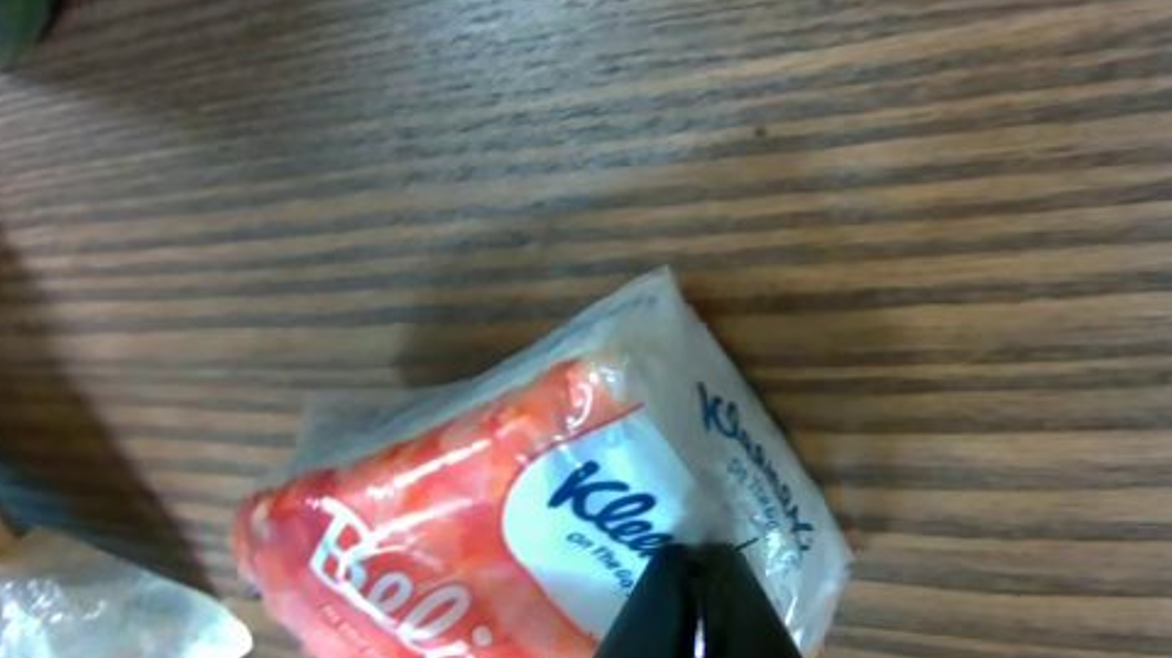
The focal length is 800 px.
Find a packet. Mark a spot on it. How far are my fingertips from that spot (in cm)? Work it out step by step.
Where the fingertips would meet: at (697, 583), depth ≈ 9.5 cm
Packet: at (444, 551), depth ≈ 9.5 cm
Forward = object depth - fingertip depth = 9.5 - 9.5 = 0.0 cm
Right of the fingertips ≈ -3.0 cm
Down from the fingertips ≈ -0.4 cm
Straight-line distance = √(forward² + right² + down²) = √(0.0² + (-3.0)² + (-0.4)²) = 3.0 cm
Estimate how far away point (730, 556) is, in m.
0.087
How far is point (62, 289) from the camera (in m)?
0.159
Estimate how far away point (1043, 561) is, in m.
0.105
